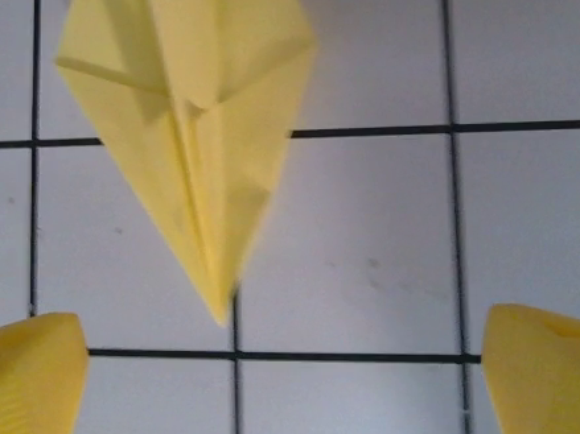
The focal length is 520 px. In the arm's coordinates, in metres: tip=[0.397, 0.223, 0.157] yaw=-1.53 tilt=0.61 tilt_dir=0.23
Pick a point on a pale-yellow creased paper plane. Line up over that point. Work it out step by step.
Pale-yellow creased paper plane: pixel (188, 46)
Going straight down, the gripper lands at: (320, 265)
Error right in the image ≈ -0.052 m
Error up in the image ≈ 0.095 m
Image right, in the arm's axes = (cos(yaw), sin(yaw)) = (cos(-1.53), sin(-1.53)) = (0.041, -0.999)
Image up, in the arm's axes = (-sin(yaw), cos(yaw)) = (0.999, 0.041)
Move = error right × image right + error up × image up = -0.052 × (0.041, -0.999) + 0.095 × (0.999, 0.041) = (0.093, 0.056) m
Goal = tip + move = (0.397, 0.223) + (0.093, 0.056) = (0.490, 0.279) m
Length of the move = √(0.093² + 0.056²) = 0.109 m
Already lined up (within 0.02 m)? 0.109 ≥ 0.02, so no
